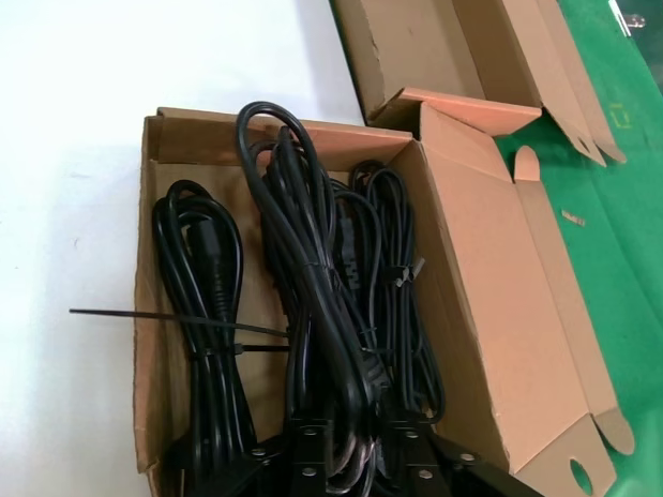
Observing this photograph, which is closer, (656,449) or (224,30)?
(224,30)

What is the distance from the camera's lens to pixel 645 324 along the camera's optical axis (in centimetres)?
45.4

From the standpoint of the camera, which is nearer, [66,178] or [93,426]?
[93,426]

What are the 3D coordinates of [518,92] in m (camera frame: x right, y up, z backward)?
(0.196, 0.163, -0.433)

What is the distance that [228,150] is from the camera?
0.28 m

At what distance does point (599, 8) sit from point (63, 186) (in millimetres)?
803

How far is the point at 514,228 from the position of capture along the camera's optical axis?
40.3cm

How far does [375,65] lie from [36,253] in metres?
0.28

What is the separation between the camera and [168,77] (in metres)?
0.30

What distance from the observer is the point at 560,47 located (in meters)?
0.57

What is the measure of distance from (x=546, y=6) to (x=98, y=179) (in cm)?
63.6

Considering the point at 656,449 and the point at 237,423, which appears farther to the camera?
the point at 656,449

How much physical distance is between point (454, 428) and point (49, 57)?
1.188ft

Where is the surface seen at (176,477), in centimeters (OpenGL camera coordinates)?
(-8.0, -11.8, -21.6)

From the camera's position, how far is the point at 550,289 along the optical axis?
0.41 meters

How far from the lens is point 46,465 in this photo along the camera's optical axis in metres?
0.20

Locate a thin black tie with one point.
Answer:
[176, 318]

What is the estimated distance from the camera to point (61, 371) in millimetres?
217
